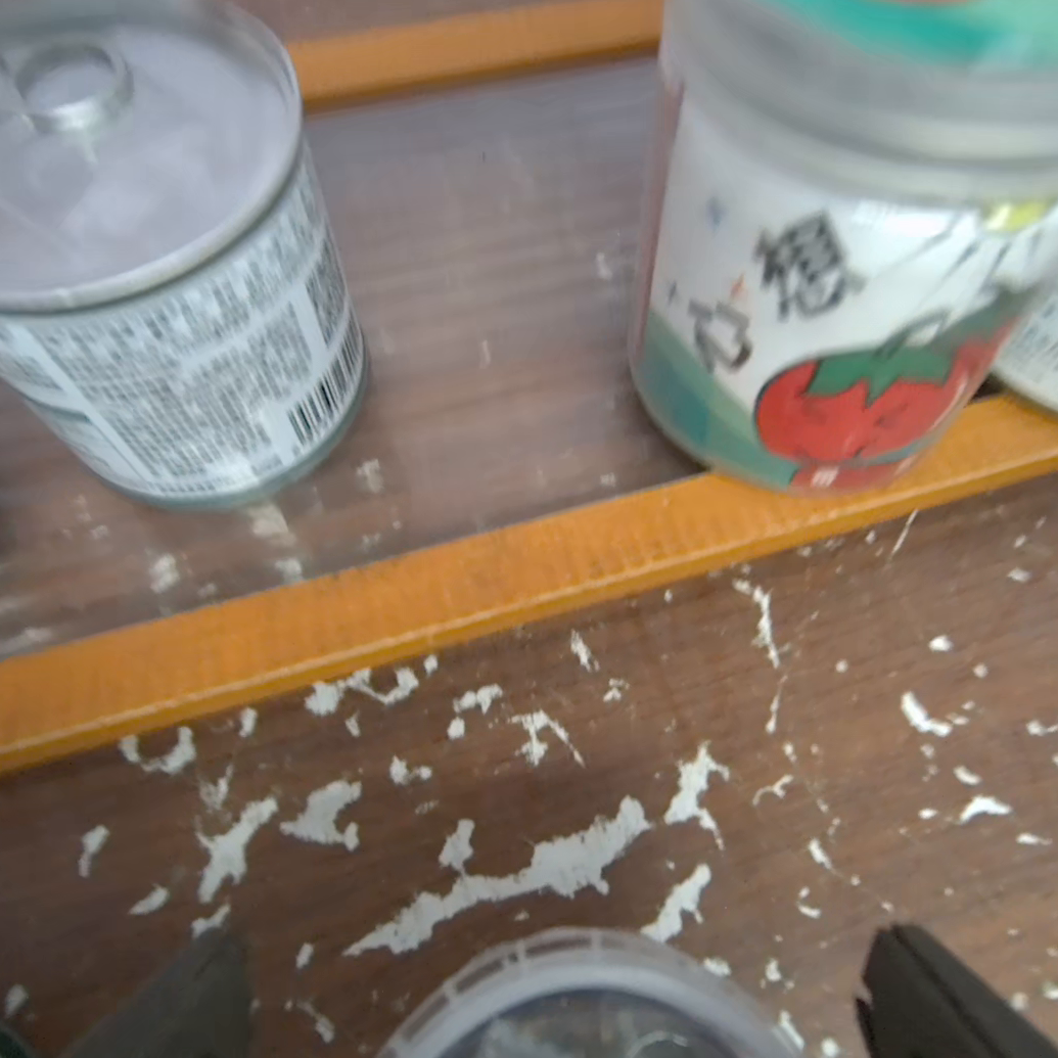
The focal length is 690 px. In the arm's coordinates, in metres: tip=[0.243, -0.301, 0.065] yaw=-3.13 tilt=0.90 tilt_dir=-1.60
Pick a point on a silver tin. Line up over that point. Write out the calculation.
Silver tin: pixel (67, 161)
Spot straight below the gripper: (550, 961)
Offset right in the picture ~ -0.086 m
Offset up in the picture ~ 0.116 m
Picture right, in the arm's axes = (cos(yaw), sin(yaw)) = (cos(-3.13), sin(-3.13)) = (-1.000, -0.012)
Picture up, in the arm's axes = (-sin(yaw), cos(yaw)) = (0.012, -1.000)
Move = offset right * picture right + offset up * picture up = -0.086 * (-1.000, -0.012) + 0.116 * (0.012, -1.000) = (0.087, -0.115) m
Target = tip + move = (0.243, -0.301) + (0.087, -0.115) = (0.330, -0.416) m
Distance to move = sqrt(0.087**2 + (-0.115)**2) = 0.144 m
Lined up to begin with (within 0.02 m)? 0.144 >= 0.02, so no
